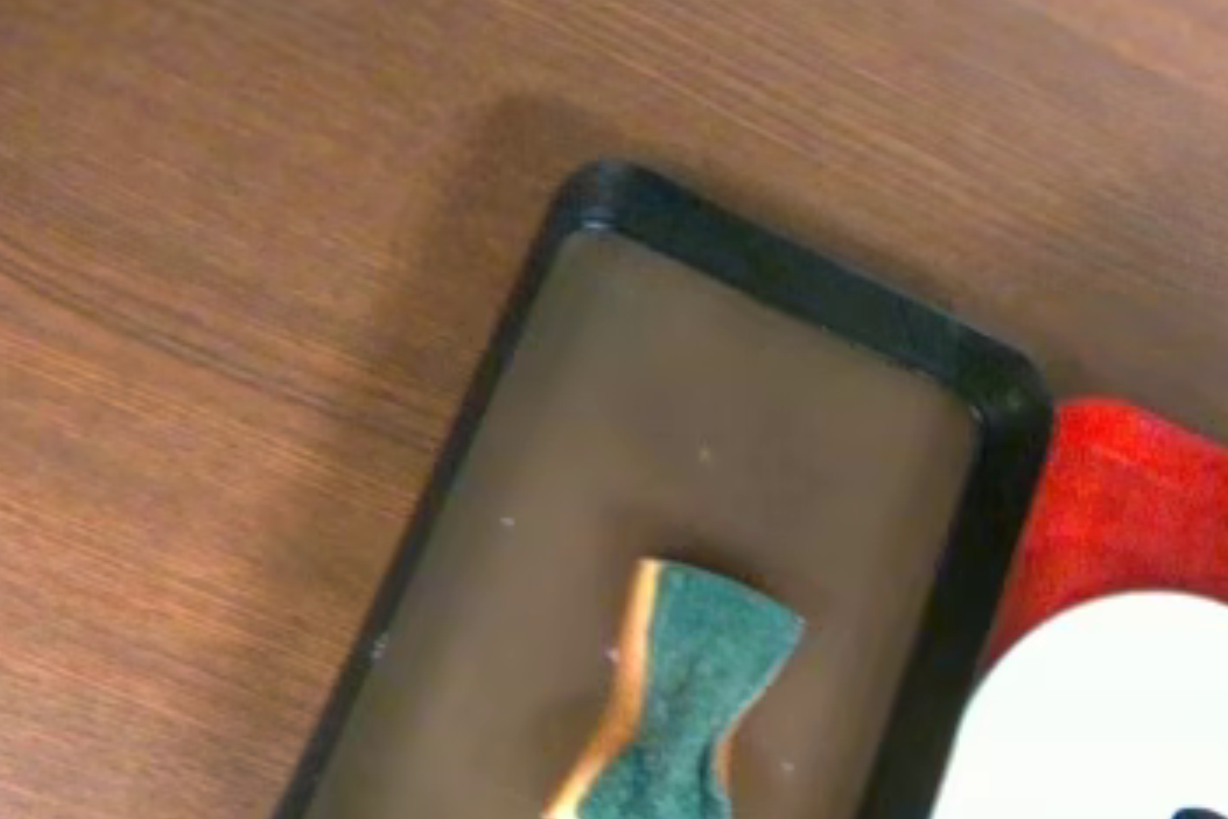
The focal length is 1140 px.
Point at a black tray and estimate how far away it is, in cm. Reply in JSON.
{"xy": [617, 197], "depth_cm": 39.2}
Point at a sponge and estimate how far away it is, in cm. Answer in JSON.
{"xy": [711, 635], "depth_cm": 37.2}
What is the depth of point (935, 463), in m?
0.417
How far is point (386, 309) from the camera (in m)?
0.388
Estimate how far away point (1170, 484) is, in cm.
43.8
